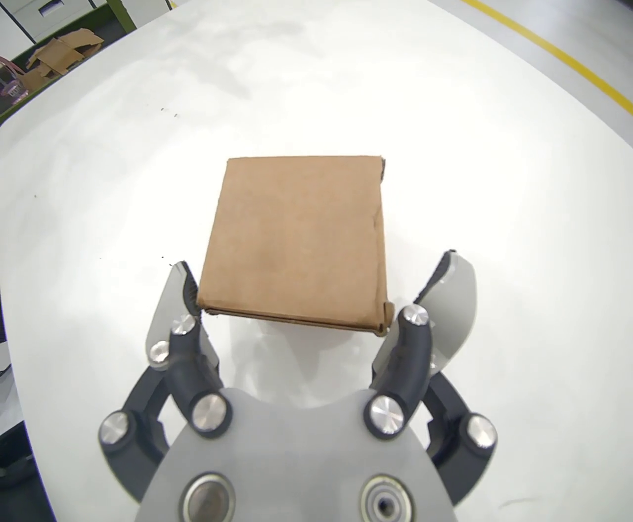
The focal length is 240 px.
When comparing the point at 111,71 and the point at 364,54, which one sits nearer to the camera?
the point at 364,54

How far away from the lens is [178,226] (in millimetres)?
208

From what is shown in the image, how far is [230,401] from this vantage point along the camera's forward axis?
58mm

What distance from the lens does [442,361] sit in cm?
7.3

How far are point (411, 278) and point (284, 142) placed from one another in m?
0.17

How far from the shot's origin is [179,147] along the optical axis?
236mm

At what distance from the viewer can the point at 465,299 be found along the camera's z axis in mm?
77

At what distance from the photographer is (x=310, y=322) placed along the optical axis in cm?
9.3

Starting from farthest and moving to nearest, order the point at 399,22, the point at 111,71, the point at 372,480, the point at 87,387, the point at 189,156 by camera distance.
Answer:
the point at 111,71, the point at 399,22, the point at 189,156, the point at 87,387, the point at 372,480

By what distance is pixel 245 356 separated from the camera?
17.0 centimetres

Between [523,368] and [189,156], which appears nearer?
[523,368]

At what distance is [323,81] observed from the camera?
244 millimetres

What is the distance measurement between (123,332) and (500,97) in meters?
0.41

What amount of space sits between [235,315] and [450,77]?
0.994 feet

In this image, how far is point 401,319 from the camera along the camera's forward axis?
77mm

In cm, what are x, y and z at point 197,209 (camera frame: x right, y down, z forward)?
(-10.0, -3.3, 21.2)

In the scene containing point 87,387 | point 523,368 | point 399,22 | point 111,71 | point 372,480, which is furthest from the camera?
point 111,71

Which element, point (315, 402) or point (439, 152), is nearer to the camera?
point (315, 402)

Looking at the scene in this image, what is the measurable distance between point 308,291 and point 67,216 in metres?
0.28

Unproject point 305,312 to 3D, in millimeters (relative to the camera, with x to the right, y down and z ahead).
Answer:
(-1, 26, 93)

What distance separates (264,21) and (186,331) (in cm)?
37.8

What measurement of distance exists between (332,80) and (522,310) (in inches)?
10.71

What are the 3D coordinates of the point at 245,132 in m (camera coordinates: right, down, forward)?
(-0.062, -0.113, 0.233)
